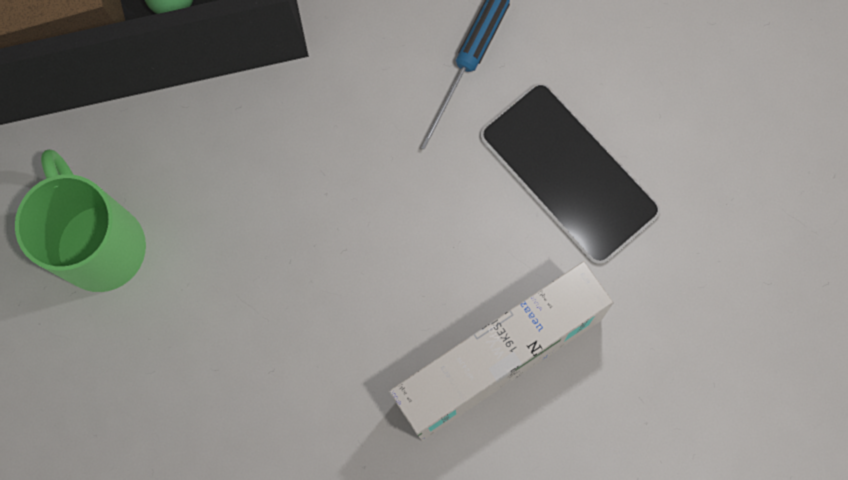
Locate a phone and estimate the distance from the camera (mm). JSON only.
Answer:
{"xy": [570, 173], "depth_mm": 1017}

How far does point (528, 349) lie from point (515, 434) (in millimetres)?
109

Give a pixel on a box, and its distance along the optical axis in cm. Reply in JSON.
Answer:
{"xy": [502, 351], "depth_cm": 90.3}

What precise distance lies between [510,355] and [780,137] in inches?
12.39

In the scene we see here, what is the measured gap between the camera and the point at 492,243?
1015mm

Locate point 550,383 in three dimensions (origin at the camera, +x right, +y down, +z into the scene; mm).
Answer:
(102, 116, 989)

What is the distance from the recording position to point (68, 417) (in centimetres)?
99.9

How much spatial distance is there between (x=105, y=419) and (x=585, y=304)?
0.402 meters

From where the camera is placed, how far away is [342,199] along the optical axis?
1.028 m

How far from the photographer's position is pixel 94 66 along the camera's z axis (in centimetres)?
97.9

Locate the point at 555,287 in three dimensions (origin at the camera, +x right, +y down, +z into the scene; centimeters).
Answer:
(9.8, 3.5, 91.1)

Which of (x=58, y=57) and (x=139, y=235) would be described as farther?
(x=139, y=235)

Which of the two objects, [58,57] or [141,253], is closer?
[58,57]

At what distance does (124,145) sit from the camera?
1046mm

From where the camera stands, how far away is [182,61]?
1007mm

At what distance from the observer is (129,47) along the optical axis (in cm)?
95.9

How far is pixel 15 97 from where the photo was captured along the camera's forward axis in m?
1.004

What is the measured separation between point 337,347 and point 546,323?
0.190 metres
